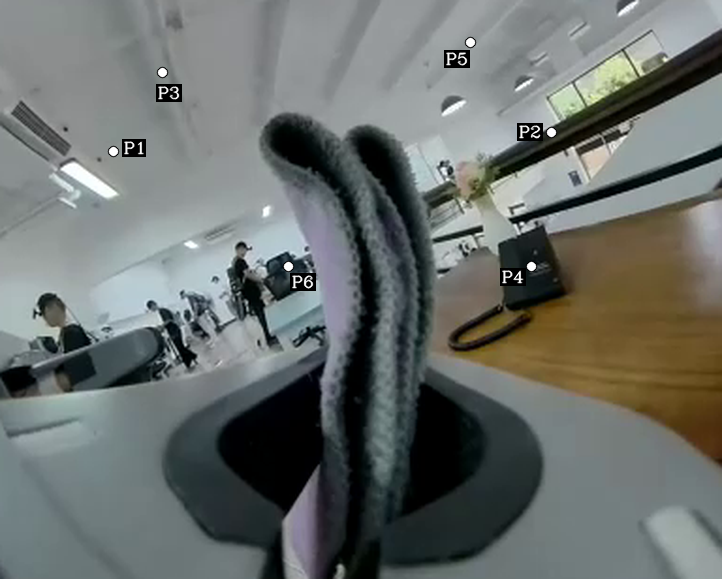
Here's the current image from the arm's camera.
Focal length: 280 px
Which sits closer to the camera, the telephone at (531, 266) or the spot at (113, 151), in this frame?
the telephone at (531, 266)
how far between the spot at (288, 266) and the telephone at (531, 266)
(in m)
3.58 m
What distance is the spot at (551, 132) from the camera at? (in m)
0.75 m
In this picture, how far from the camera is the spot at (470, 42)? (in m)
4.21 m
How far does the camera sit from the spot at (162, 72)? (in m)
2.45 m
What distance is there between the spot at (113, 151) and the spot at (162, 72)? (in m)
1.86 m
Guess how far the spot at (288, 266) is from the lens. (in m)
3.95 m
